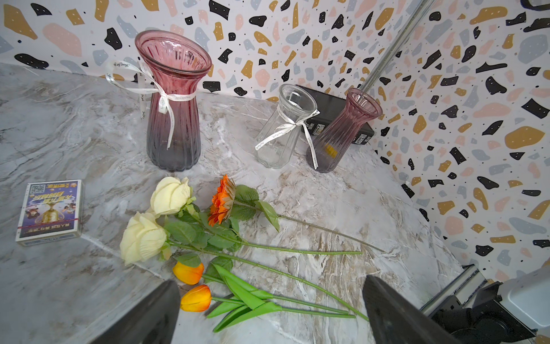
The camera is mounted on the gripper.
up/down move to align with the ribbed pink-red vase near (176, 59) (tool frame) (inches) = 4.3 up
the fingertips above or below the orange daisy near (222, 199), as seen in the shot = below
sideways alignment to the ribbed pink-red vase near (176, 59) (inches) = 5.7 to the left
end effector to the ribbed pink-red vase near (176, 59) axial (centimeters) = 27.8
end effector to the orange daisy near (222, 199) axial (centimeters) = 22.2
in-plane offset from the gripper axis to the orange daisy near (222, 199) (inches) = 3.4 to the left, 3.7 down
